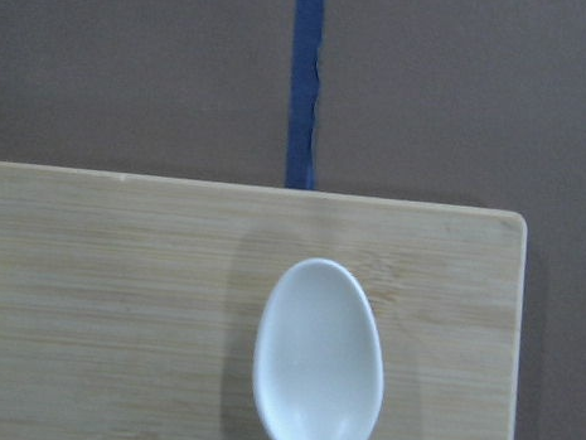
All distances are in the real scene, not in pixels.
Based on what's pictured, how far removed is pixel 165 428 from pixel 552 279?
0.416 ft

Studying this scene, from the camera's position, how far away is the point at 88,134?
18.8 cm

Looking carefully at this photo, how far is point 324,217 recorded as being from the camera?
172mm

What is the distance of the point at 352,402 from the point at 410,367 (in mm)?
25

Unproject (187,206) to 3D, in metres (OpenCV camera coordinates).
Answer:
(-0.031, -0.004, 0.172)

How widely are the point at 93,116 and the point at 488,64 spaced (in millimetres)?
130

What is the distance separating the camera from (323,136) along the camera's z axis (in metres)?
0.19

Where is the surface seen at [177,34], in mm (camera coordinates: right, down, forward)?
(-38, -61, 192)

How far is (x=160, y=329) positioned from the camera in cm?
16.8

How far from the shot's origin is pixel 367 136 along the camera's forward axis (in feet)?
0.62

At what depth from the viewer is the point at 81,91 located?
0.621ft

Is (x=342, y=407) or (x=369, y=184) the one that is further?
(x=369, y=184)

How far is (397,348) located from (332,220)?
0.136 ft

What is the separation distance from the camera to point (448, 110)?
0.630ft

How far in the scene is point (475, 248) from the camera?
0.17 meters

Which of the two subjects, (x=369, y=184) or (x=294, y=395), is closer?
(x=294, y=395)

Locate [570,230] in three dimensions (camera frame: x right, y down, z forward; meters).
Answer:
(0.089, 0.003, 0.190)

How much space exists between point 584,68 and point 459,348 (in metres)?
0.10

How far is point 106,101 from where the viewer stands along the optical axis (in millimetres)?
189

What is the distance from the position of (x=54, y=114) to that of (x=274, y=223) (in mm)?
82

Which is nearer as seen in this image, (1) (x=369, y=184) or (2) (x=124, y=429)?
(2) (x=124, y=429)
